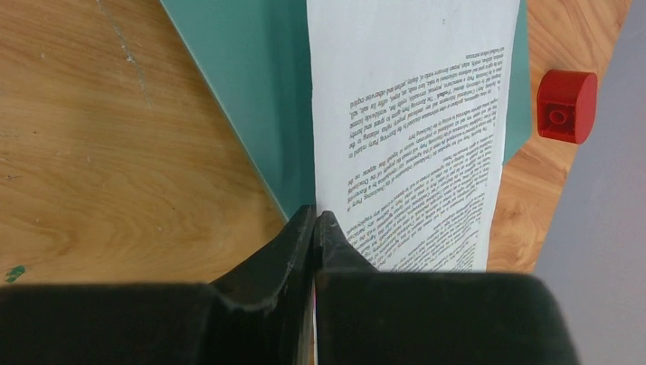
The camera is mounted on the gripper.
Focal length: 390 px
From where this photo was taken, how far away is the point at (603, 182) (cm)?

44.1 cm.

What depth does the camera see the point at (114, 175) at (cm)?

13.8 cm.

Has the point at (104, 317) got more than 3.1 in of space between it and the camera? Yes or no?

No.

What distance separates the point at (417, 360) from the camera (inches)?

1.2 in.

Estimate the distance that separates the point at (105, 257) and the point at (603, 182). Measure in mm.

504 mm.

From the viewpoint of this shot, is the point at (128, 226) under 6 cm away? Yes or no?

No.

